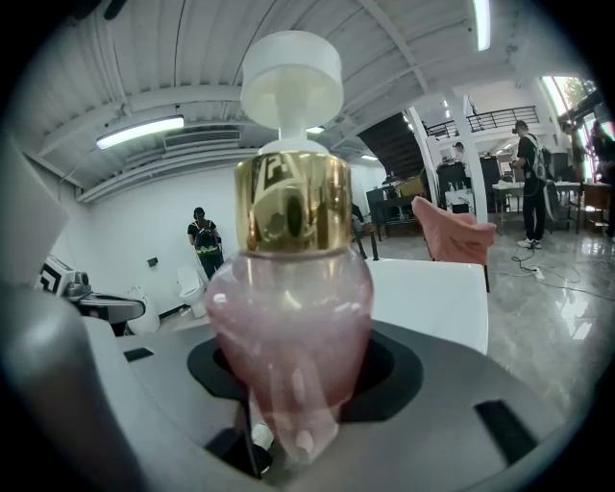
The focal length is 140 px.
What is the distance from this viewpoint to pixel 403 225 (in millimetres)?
2852

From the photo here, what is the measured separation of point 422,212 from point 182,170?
372.7cm

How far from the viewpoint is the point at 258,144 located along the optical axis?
2.96 meters

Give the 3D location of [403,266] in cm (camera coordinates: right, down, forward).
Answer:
(51.9, 12.4, 70.6)

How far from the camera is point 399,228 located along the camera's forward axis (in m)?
2.94

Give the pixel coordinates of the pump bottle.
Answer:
(287,321)

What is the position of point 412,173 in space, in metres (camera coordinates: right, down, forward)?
(2.895, -1.949, 3.276)

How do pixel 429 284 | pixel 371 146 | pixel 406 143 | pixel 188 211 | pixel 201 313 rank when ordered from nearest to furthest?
pixel 429 284 < pixel 201 313 < pixel 188 211 < pixel 406 143 < pixel 371 146

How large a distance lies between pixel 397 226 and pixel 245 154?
3.63m

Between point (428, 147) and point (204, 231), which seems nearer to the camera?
point (204, 231)

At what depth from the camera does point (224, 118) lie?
1.72 m

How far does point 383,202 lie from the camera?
2923mm

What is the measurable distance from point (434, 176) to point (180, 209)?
5.11 meters

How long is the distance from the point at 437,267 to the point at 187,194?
353.7 cm

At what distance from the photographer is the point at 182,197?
2190 millimetres

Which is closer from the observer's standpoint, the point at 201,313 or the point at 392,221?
the point at 201,313

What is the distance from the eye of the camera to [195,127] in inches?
62.63

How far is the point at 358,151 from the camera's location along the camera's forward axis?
436.2cm
